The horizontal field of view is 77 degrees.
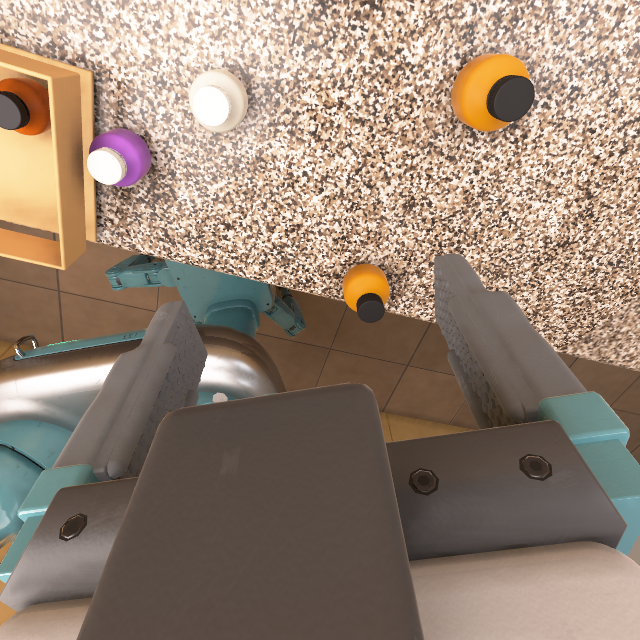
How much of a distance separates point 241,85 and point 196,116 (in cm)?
5.3

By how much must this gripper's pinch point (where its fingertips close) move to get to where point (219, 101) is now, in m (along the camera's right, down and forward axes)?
(-0.086, -0.188, 0.194)

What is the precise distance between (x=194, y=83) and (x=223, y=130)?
4.5 centimetres

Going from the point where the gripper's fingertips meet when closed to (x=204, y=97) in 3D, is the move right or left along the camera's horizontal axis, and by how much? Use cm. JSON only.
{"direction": "left", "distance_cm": 9.8}

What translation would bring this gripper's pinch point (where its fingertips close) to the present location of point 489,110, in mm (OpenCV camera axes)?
(154, -183, 200)

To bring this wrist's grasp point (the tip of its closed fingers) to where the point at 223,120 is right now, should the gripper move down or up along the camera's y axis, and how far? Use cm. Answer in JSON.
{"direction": "up", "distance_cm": 17.5}

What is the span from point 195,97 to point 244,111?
5.1 cm

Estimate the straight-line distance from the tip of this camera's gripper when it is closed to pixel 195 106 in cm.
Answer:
28.9

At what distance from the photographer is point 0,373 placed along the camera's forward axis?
22.26 inches

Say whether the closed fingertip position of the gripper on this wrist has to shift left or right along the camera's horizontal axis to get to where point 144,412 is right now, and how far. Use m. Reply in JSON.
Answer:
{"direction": "left", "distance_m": 0.045}

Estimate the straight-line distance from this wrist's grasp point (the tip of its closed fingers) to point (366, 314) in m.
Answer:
0.317

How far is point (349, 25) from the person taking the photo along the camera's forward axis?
0.373 meters

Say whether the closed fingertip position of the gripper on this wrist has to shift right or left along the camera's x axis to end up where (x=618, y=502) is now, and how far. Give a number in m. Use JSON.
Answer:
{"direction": "right", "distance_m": 0.053}

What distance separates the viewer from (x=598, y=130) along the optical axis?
430mm

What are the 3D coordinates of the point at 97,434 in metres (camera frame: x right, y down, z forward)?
(-0.056, 0.029, 0.101)

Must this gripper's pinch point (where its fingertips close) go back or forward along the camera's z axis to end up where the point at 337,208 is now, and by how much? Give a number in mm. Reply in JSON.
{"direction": "forward", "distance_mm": 313}

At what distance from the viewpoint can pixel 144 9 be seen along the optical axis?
36.2cm

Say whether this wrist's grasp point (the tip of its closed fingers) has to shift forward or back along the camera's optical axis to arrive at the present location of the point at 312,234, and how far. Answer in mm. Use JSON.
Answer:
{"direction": "forward", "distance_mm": 330}

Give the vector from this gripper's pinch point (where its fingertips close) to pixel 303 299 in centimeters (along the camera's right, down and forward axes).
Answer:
(-6.2, -7.6, 141.3)

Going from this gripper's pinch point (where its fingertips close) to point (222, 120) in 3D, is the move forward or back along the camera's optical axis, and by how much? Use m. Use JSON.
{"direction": "forward", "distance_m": 0.203}
